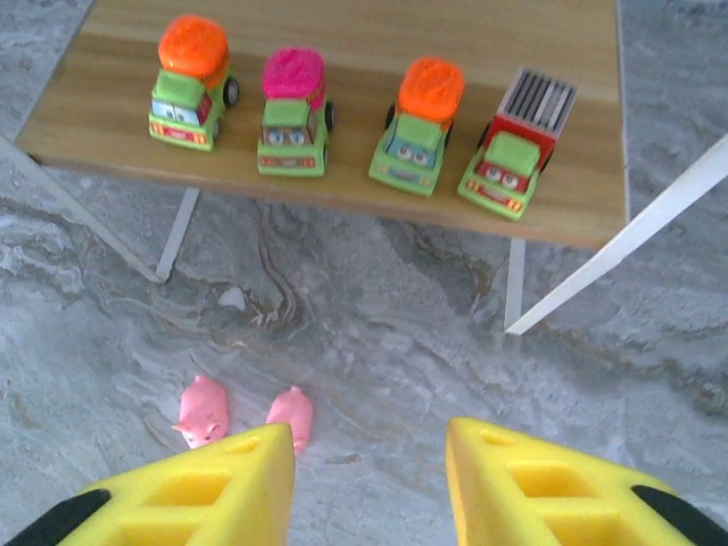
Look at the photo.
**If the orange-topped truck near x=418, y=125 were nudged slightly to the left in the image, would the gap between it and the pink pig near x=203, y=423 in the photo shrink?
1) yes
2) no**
1) yes

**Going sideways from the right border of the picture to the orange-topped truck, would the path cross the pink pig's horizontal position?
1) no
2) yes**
1) no

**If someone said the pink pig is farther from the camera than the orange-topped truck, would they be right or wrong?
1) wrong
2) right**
2) right

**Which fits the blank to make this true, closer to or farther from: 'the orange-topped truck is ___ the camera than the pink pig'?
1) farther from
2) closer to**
2) closer to

